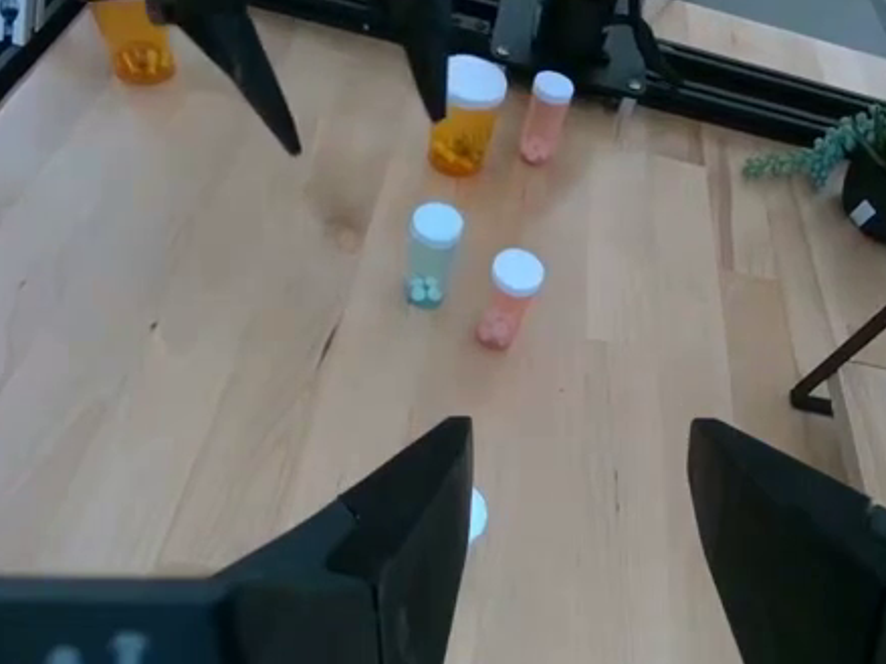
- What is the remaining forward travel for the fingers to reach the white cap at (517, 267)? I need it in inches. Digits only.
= 9.1
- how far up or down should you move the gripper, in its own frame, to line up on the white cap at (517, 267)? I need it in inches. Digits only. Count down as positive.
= 1.0
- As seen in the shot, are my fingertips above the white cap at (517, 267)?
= no
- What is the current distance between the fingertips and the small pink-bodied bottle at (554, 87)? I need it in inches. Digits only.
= 14.8
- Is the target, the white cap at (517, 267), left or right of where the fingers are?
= left
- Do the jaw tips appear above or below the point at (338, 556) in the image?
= above
